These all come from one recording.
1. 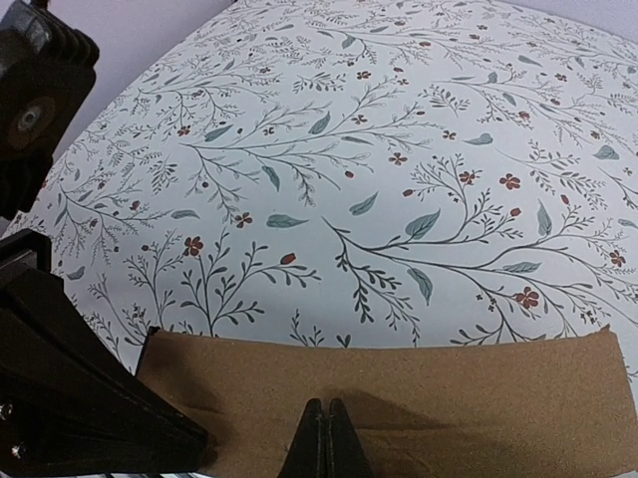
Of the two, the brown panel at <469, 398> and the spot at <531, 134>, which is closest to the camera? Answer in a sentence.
The closer one is the brown panel at <469, 398>.
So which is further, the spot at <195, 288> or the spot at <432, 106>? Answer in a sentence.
That's the spot at <432, 106>.
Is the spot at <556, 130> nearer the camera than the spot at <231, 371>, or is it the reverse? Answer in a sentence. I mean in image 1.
I'd say the spot at <231, 371>.
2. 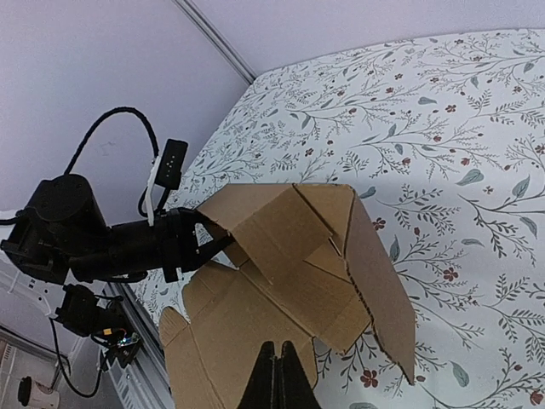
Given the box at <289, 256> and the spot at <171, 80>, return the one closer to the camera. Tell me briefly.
The box at <289, 256>, it seems.
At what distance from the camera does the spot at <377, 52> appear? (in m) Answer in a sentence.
That's 0.529 metres.
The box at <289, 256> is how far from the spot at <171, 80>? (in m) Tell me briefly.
About 0.737 metres apart.
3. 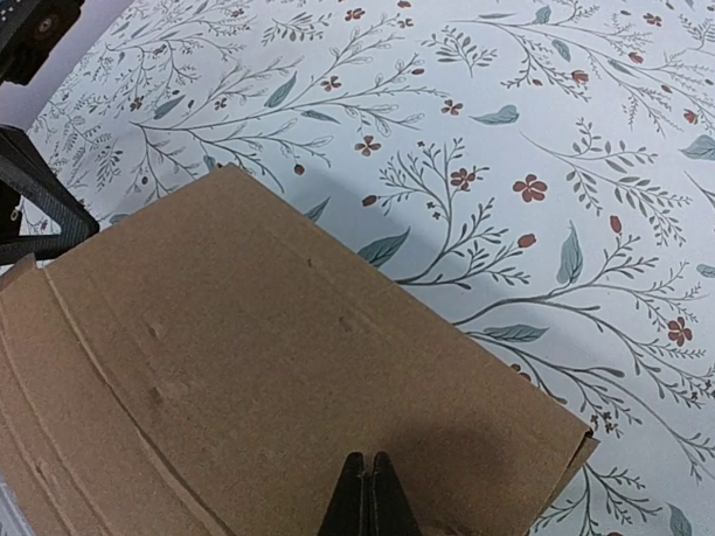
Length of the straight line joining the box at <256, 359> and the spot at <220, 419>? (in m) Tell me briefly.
Approximately 0.021 metres.
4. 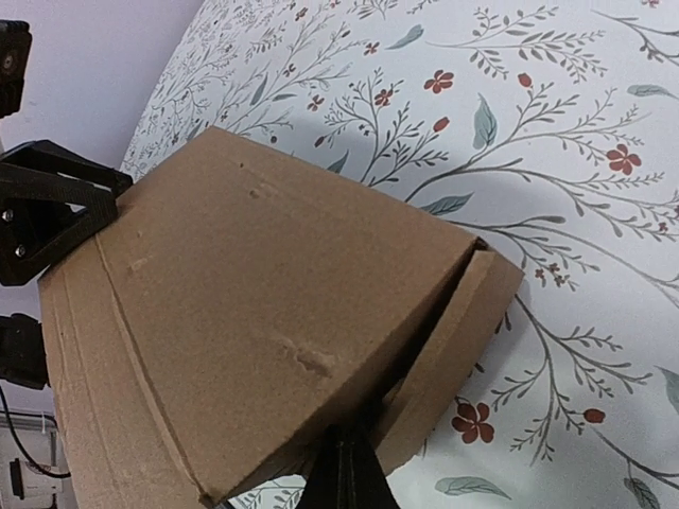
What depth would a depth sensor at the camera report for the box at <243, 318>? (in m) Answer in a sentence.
It's 0.095 metres away.
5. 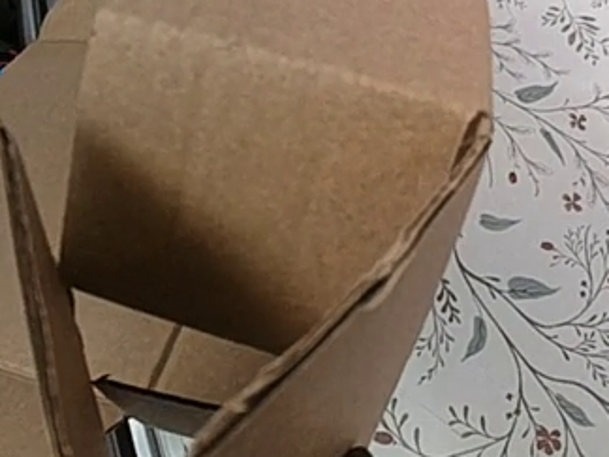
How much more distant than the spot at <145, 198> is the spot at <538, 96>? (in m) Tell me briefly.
Close to 0.339 metres.
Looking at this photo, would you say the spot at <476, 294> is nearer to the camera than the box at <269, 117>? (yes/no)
no
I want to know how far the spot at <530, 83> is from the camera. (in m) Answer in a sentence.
It's roughly 0.423 metres from the lens.
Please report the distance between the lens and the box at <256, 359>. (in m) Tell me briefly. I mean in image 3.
About 0.111 metres from the camera.
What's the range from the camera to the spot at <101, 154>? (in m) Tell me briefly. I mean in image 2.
Around 0.632 metres.
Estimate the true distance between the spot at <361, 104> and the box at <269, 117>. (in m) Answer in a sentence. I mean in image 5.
It's about 0.011 metres.
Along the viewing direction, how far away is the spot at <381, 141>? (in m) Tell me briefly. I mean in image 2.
Maybe 0.387 metres.
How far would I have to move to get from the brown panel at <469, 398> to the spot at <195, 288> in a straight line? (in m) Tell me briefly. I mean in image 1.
Around 0.203 metres.
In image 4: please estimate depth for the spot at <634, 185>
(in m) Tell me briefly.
Looks like 0.108 metres.
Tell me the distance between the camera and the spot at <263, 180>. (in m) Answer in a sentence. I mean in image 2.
I'd estimate 0.506 metres.
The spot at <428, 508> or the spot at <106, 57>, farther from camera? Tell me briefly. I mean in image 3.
Probably the spot at <106, 57>.
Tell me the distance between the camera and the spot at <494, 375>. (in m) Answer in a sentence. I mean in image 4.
Its depth is about 0.128 metres.
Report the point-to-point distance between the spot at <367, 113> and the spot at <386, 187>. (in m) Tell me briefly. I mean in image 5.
Looks like 0.009 metres.
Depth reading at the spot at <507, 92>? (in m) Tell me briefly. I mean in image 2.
Approximately 0.287 metres.
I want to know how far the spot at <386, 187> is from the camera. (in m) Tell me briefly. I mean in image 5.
0.075 metres or so.
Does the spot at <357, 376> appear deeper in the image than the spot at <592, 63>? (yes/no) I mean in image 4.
no
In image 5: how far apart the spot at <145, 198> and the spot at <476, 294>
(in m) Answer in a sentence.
They're about 0.311 metres apart.
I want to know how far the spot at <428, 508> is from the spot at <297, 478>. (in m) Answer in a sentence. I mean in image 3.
I get 0.035 metres.
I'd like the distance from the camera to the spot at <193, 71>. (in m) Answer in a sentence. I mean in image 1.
The spot at <193, 71> sits about 0.433 metres away.
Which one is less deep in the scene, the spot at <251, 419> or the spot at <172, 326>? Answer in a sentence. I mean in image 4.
The spot at <251, 419> is closer.
